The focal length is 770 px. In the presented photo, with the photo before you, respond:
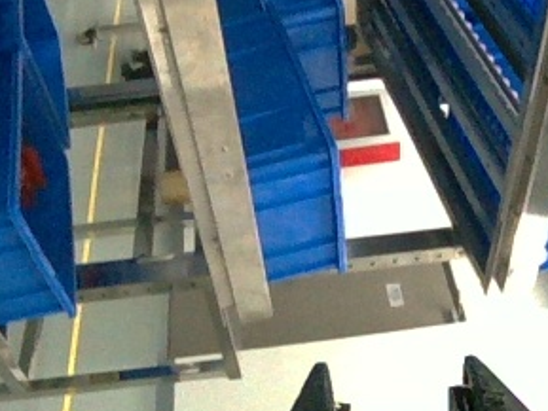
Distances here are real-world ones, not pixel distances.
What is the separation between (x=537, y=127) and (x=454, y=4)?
1.478 ft

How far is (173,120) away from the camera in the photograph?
3.968 ft

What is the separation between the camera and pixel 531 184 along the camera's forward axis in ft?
4.562

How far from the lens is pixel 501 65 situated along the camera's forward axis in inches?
58.51

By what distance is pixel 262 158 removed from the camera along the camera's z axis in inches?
51.65

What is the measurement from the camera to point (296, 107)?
1.364 metres

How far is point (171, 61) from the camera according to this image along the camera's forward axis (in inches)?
43.40

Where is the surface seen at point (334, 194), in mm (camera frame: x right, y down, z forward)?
(111, -21, 1370)

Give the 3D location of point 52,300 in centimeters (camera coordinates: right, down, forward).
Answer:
(-45.2, 19.5, 158.3)

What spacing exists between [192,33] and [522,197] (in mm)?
719

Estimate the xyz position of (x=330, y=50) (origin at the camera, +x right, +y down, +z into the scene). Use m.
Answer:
(0.130, -0.352, 1.715)

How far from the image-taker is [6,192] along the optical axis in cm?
139.5

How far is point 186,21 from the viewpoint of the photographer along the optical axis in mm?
1058

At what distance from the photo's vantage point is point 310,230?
1.477 metres
